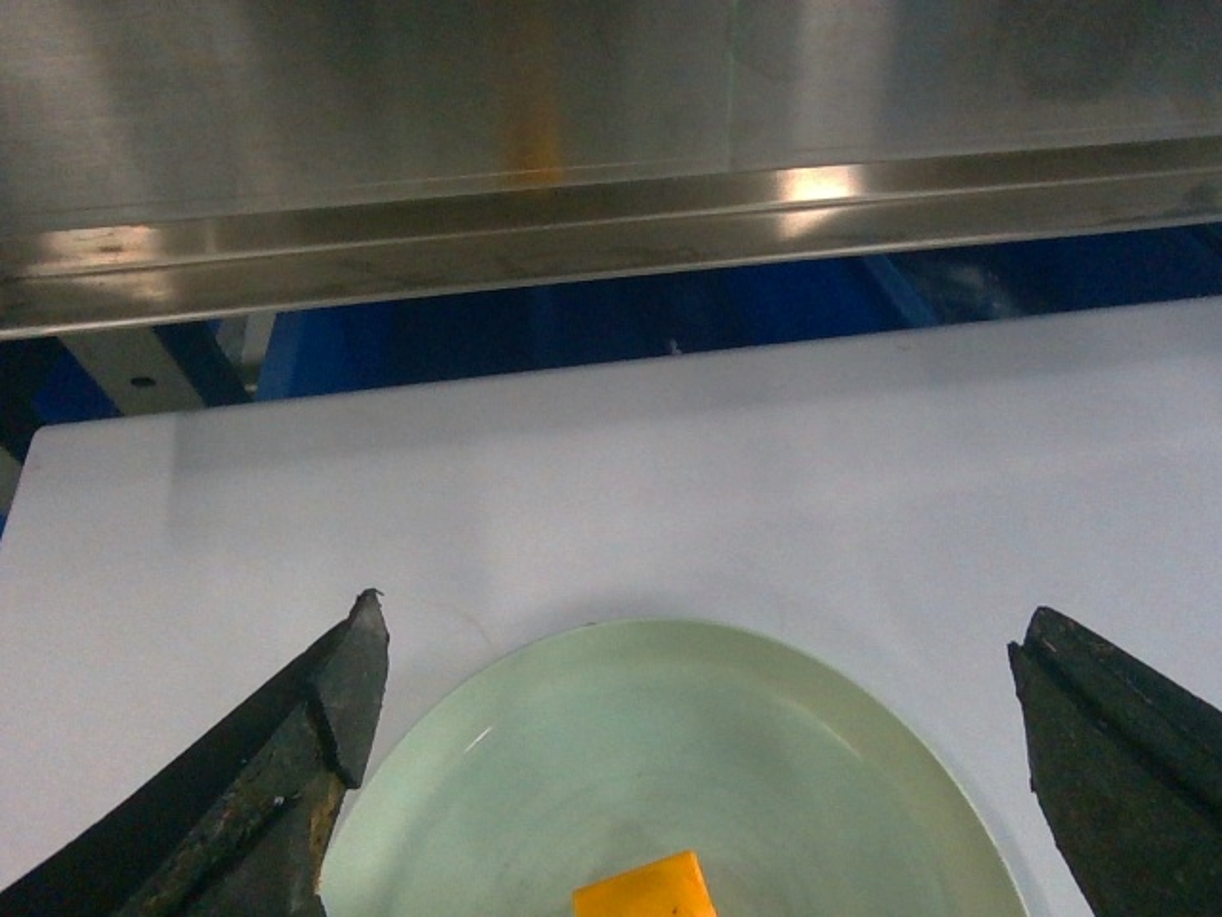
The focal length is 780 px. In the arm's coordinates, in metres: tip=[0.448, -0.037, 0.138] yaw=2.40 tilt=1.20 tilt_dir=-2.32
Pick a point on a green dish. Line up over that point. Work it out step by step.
Green dish: at (617, 746)
Where the gripper would land: (661, 871)
Gap right in the image ~ -0.011 m
Gap up in the image ~ 0.032 m
Image right, in the arm's axes = (cos(yaw), sin(yaw)) = (cos(2.40), sin(2.40)) = (-0.737, 0.675)
Image up, in the arm's axes = (-sin(yaw), cos(yaw)) = (-0.675, -0.737)
Move = gap right * image right + gap up * image up = -0.011 * (-0.737, 0.675) + 0.032 * (-0.675, -0.737) = (-0.013, -0.031) m
New position = tip + move = (0.448, -0.037) + (-0.013, -0.031) = (0.435, -0.068) m
Distance to move = sqrt((-0.013)**2 + (-0.031)**2) = 0.034 m
Lined up to begin with (within 0.02 m)? 0.034 >= 0.02, so no
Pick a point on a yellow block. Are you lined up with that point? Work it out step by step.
Yellow block: at (669, 887)
Where the gripper would land: (661, 871)
Gap right in the image ~ 0.000 m
Gap up in the image ~ -0.011 m
Image right, in the arm's axes = (cos(yaw), sin(yaw)) = (cos(2.40), sin(2.40)) = (-0.737, 0.675)
Image up, in the arm's axes = (-sin(yaw), cos(yaw)) = (-0.675, -0.737)
Move = gap right * image right + gap up * image up = 0.000 * (-0.737, 0.675) + (-0.011) * (-0.675, -0.737) = (0.007, 0.008) m
New position = tip + move = (0.448, -0.037) + (0.007, 0.008) = (0.455, -0.029) m
Distance to move = sqrt(0.007**2 + 0.008**2) = 0.011 m
Lined up (within 0.02 m)? 0.011 < 0.02, so yes
